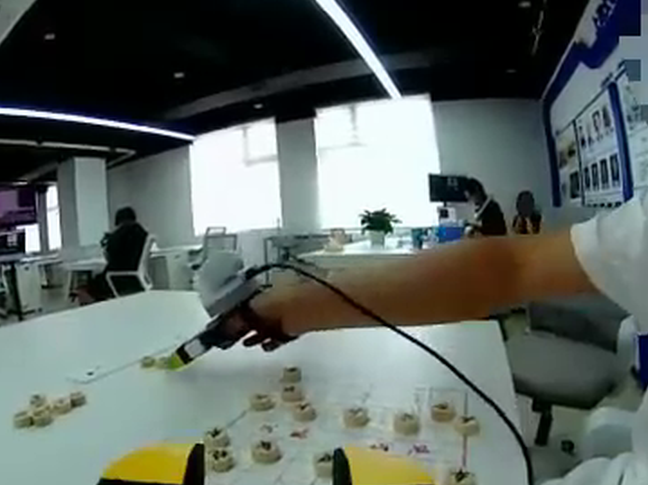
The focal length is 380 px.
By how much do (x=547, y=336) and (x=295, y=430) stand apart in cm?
125.4

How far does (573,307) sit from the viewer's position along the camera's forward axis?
3.754 feet

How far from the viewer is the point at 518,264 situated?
1.363 feet

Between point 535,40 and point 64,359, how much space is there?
4.553 m

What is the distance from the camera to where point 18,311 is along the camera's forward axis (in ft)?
9.439

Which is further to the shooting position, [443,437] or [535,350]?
[535,350]

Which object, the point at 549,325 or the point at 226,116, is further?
the point at 226,116

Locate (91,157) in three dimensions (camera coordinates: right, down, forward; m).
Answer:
(-4.021, -1.604, 5.738)

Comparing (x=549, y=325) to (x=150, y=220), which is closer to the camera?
(x=549, y=325)

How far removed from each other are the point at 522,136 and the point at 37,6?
5.321 m

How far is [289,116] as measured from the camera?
17.977 feet

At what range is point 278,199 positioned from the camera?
219.98 inches

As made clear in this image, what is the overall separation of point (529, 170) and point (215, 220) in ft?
15.468

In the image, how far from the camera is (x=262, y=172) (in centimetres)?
571.0

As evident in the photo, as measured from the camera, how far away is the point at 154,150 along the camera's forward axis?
6.169 metres

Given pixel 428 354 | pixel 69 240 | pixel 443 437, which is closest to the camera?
pixel 443 437

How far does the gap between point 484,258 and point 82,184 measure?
22.293 feet

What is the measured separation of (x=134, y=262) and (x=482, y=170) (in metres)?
4.220

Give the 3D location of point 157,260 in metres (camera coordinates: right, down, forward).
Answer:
(-1.909, 0.193, 4.128)

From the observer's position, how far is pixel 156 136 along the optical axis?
591.1 centimetres

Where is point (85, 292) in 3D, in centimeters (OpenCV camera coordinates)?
(-231.7, 46.8, 320.2)

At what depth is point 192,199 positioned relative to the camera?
19.915 ft

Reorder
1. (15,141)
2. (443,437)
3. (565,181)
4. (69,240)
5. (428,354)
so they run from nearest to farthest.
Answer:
(443,437) < (428,354) < (565,181) < (15,141) < (69,240)
